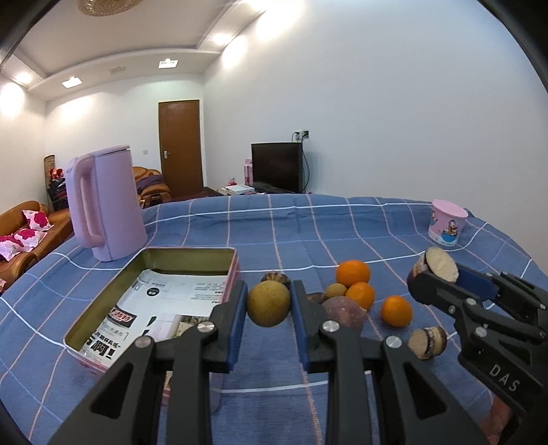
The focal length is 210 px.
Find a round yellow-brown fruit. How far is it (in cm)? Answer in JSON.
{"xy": [269, 300], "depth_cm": 10.5}
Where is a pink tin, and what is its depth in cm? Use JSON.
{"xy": [448, 220], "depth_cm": 33.4}
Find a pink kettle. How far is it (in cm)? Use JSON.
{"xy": [101, 192], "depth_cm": 28.2}
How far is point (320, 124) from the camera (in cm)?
147.9
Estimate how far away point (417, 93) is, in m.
0.755
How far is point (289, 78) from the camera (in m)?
1.578
